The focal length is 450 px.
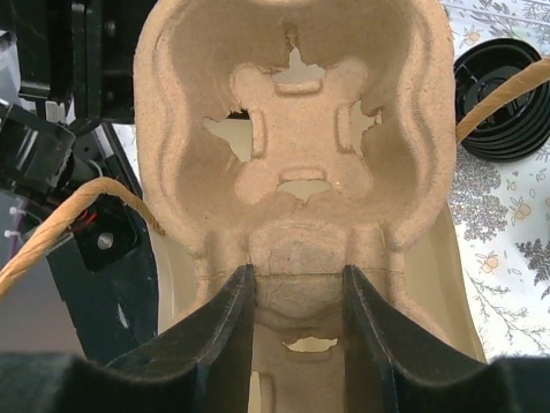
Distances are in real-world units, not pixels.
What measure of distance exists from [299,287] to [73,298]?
0.445m

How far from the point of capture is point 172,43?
15.8cm

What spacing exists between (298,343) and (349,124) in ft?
0.291

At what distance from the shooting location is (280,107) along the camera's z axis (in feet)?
0.619

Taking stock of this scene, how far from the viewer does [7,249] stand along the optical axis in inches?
22.31

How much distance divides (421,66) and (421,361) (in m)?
0.103

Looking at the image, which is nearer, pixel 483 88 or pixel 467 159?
pixel 483 88

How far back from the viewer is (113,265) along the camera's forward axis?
0.519 metres

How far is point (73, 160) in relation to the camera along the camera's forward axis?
20.00 inches

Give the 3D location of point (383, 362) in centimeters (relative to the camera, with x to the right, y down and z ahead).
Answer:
(1.7, 2.5, 7.0)

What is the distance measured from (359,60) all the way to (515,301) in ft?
1.026

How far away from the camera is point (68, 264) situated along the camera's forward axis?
0.535m

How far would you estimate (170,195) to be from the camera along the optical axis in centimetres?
15.6

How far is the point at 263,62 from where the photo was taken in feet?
0.594

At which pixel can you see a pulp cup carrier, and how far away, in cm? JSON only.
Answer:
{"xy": [293, 87], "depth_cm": 18.5}

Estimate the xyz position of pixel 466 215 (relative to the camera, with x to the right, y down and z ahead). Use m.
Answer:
(0.184, 0.008, 0.424)

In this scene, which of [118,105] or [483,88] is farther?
[483,88]

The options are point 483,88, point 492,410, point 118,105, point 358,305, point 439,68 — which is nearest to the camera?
point 492,410
